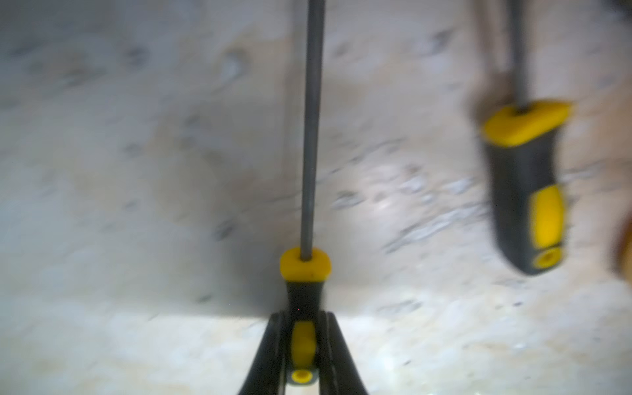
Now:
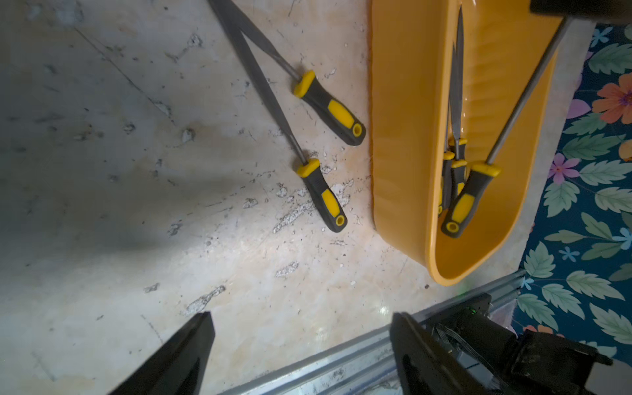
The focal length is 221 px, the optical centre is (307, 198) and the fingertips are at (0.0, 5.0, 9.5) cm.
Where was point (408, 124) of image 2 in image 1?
out of view
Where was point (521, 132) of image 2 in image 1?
out of view
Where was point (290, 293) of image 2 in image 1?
[398, 338]
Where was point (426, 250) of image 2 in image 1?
out of view
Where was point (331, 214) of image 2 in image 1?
[534, 243]
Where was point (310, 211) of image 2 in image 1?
[468, 223]
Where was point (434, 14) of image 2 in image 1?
out of view
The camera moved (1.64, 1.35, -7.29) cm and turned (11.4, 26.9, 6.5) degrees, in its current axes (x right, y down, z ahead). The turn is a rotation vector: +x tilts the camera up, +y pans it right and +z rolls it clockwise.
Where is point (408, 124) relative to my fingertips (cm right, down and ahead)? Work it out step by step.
In image 1: out of view, so can't triangulate
Depth ≈ 14.6 cm
Right of the camera ≈ 6.7 cm
Down from the camera ≈ -4.5 cm
Offset = (right, down, depth) - fingertips = (6.7, -4.5, 14.6) - (0.0, 5.0, 9.5) = (6.7, -9.5, 5.1) cm
Between the fingers? no
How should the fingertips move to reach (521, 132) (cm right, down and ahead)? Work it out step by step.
In image 1: out of view, so can't triangulate
Depth ≈ 21.2 cm
Right of the camera ≈ 20.6 cm
Down from the camera ≈ -5.9 cm
Offset = (right, down, depth) - fingertips = (20.6, -5.9, 21.2) - (0.0, 5.0, 9.5) = (20.6, -10.9, 11.7) cm
Between the fingers? no
